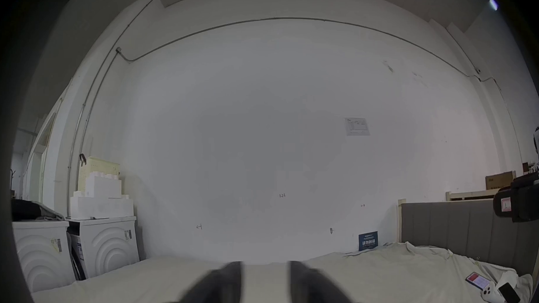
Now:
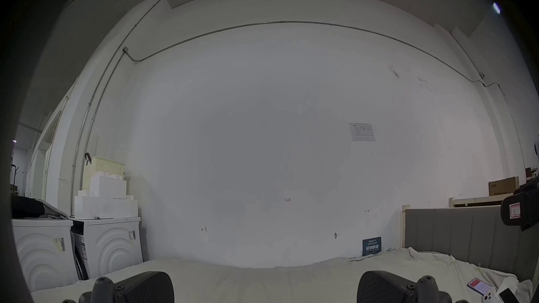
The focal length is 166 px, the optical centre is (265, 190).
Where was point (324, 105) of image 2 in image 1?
[318, 100]
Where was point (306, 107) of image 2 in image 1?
[299, 102]
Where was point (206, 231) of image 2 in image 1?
[201, 228]
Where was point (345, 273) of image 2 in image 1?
[341, 268]
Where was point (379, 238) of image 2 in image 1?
[375, 233]
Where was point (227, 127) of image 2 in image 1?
[220, 124]
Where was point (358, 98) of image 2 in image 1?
[352, 93]
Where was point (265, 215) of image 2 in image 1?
[260, 211]
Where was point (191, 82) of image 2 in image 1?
[184, 80]
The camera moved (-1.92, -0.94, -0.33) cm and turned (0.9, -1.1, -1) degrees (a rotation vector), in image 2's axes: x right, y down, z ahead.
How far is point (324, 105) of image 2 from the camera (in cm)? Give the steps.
Same point in image 1: (318, 100)
Lens distortion: too large to triangulate
Depth by eye ≈ 120.9 cm
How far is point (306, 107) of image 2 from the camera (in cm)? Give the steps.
Same point in image 1: (299, 102)
Lens distortion: too large to triangulate
Depth by eye ≈ 122.1 cm
